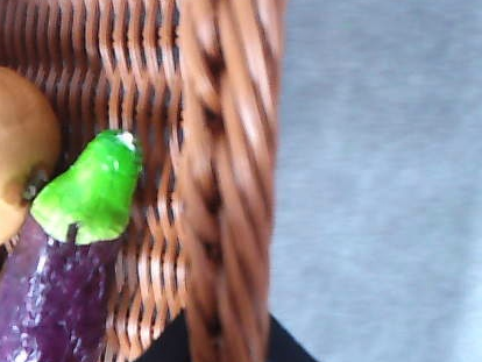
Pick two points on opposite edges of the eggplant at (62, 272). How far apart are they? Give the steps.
Real span ≈ 3.0 cm
Endpoints: (7, 259), (109, 283)
Span in the image = sqrt((109 - 7)^2 + (283 - 259)^2) = 105 px
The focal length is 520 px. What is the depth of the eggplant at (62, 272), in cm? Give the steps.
Distance = focal length * real span / span in the image = 520 * 3.0 / 105 = 14.9 cm
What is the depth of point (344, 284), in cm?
18.9
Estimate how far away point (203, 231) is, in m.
0.087
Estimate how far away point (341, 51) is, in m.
0.174
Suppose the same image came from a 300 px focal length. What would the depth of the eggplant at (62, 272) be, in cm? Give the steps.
Distance = focal length * real span / span in the image = 300 * 3.0 / 105 = 8.6 cm
